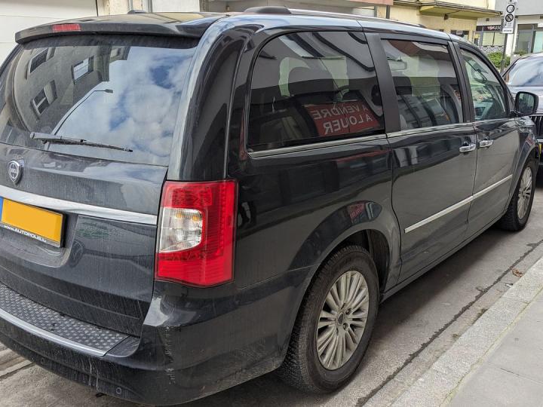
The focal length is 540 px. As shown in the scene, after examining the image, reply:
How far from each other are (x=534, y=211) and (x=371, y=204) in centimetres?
427

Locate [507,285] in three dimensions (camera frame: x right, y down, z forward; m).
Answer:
(1.82, 0.63, 4.21)

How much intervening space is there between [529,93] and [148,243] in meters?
4.19

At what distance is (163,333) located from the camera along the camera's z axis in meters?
1.93

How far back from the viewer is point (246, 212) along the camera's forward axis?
2.05 m

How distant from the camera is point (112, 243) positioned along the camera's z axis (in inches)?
78.9

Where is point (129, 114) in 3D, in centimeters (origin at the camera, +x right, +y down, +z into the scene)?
(-55, -34, 209)

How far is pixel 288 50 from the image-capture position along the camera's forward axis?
2.35 meters

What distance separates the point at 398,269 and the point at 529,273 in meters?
1.68

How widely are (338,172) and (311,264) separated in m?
0.44

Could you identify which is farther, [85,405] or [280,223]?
[85,405]

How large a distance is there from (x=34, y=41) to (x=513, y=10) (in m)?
13.3

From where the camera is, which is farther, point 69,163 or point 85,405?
point 85,405

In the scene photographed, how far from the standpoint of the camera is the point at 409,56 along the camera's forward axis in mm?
3209

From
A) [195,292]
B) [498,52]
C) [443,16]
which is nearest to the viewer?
[195,292]

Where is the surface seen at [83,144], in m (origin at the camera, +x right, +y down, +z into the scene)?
(-0.75, -0.24, 2.15)

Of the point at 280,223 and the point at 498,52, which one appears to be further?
the point at 498,52

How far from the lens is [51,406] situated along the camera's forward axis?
2631mm

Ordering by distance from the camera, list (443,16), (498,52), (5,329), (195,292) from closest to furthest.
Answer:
(195,292) → (5,329) → (443,16) → (498,52)

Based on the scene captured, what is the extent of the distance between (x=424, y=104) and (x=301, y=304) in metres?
1.56

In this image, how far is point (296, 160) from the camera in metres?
2.27

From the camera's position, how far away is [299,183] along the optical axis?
226 cm

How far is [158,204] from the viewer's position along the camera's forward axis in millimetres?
1926
